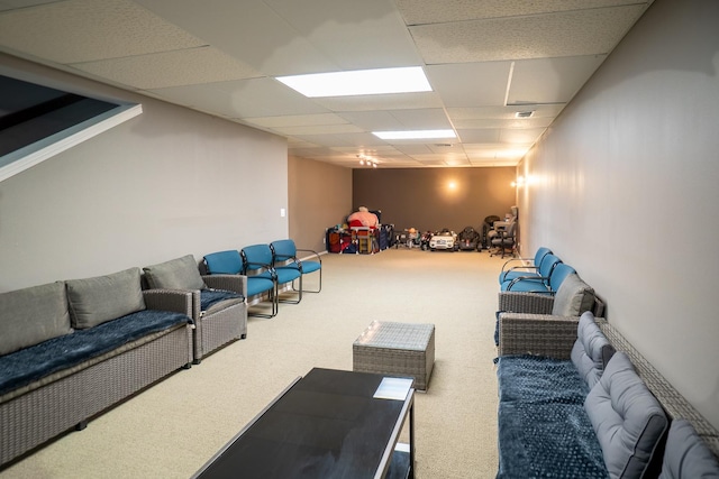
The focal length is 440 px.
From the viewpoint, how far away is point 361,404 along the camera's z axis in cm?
225

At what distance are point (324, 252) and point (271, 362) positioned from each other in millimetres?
7347

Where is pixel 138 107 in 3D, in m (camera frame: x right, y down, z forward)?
(-2.02, -1.21, 4.06)

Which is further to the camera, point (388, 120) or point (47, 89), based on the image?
point (388, 120)

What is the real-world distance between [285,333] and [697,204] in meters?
3.81

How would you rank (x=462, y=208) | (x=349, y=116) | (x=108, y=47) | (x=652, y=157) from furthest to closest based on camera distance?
(x=462, y=208)
(x=349, y=116)
(x=108, y=47)
(x=652, y=157)

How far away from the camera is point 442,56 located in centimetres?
297

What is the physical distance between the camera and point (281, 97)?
4.14 metres

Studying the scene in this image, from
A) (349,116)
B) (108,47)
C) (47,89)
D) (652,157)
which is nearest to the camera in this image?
(652,157)

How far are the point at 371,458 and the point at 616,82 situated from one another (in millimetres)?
2690

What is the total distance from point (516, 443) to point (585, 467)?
268 millimetres

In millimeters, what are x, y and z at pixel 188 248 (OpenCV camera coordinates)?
(-1840, 97, 4766)

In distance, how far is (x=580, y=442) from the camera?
6.14 feet

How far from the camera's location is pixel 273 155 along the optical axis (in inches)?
255

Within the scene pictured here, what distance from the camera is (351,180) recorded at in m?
13.5

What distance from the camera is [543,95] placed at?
411 cm

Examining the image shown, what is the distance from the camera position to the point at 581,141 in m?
3.88

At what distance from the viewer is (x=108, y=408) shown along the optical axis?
3.05 m

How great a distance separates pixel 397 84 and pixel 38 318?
3.16 metres

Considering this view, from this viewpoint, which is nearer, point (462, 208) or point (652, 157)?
point (652, 157)

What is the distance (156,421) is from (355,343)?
4.68 feet

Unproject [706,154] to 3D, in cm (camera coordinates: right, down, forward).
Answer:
(132, -33, 169)
